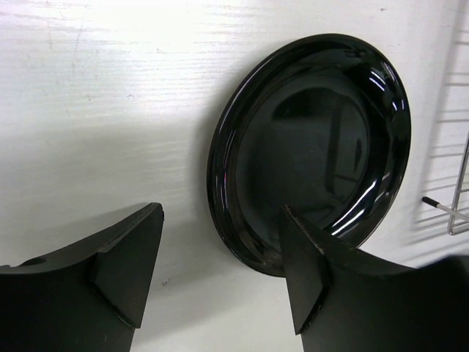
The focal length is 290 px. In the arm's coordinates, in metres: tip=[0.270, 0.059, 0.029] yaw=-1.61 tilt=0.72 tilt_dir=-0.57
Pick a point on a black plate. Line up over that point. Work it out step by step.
Black plate: at (311, 137)
Spot straight below the gripper: (212, 204)
Gap right in the image ≈ 0.070 m
Gap up in the image ≈ 0.033 m
Image right, in the arm's axes = (cos(yaw), sin(yaw)) = (cos(-1.61), sin(-1.61)) = (-0.039, -0.999)
Image up, in the arm's axes = (-sin(yaw), cos(yaw)) = (0.999, -0.039)
Move = gap right · image right + gap up · image up = 0.070 · (-0.039, -0.999) + 0.033 · (0.999, -0.039) = (0.030, -0.071) m
Target = tip + move = (0.270, 0.059) + (0.030, -0.071) = (0.300, -0.012) m
Distance to move = √(0.030² + (-0.071)²) = 0.077 m
Lined up before the move (within 0.02 m)? 0.077 ≥ 0.02, so no
